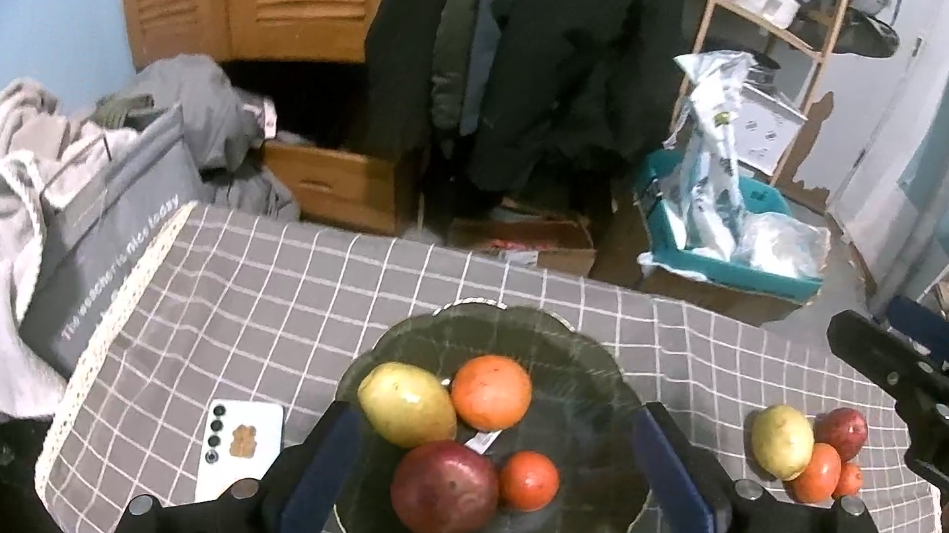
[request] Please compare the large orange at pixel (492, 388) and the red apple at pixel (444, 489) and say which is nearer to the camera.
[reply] Depth-wise, of the large orange at pixel (492, 388) and the red apple at pixel (444, 489), the nearer is the red apple.
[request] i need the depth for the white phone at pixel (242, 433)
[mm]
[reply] Measured from the camera, the white phone at pixel (242, 433) is 274 mm away.
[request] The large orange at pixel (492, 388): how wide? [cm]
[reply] The estimated width of the large orange at pixel (492, 388) is 6.1 cm.
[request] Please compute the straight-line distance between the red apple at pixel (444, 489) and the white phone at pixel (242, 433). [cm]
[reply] A straight line from the red apple at pixel (444, 489) to the white phone at pixel (242, 433) would be 18.3 cm long.
